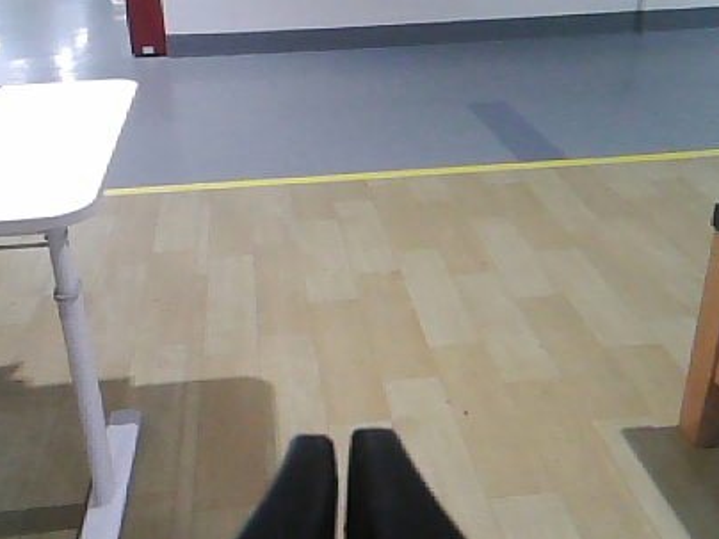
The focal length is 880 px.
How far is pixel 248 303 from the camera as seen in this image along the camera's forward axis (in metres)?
2.118

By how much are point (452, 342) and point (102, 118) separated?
982 millimetres

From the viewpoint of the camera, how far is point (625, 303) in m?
2.089

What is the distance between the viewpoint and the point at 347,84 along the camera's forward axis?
12.717 ft

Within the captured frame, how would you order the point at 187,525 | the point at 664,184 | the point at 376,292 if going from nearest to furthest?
the point at 187,525
the point at 376,292
the point at 664,184

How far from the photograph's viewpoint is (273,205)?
266.7 centimetres

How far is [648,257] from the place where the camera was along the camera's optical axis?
231.8cm

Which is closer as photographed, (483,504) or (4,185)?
(4,185)

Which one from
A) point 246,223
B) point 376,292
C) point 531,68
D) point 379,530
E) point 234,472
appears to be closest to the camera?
point 379,530

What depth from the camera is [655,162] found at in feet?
9.733

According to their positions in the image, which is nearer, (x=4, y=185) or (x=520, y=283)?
(x=4, y=185)

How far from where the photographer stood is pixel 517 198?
269.9cm

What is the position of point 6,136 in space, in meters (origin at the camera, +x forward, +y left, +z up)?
(1.170, 0.470, 0.178)

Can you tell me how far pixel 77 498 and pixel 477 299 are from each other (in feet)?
3.399

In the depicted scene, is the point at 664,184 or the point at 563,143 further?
the point at 563,143

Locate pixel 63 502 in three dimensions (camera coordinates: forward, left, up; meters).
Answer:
(1.485, 0.501, -0.396)

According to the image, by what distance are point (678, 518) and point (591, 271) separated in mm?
915

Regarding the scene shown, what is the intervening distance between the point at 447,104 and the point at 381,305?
1.705 meters

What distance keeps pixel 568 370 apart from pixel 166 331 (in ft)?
2.937

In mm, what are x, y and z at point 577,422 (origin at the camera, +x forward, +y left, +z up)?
(1664, -410, -289)

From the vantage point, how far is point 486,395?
5.734ft

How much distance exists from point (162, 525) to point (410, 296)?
2.972 feet

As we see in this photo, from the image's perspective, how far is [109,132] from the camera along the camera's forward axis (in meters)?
1.176
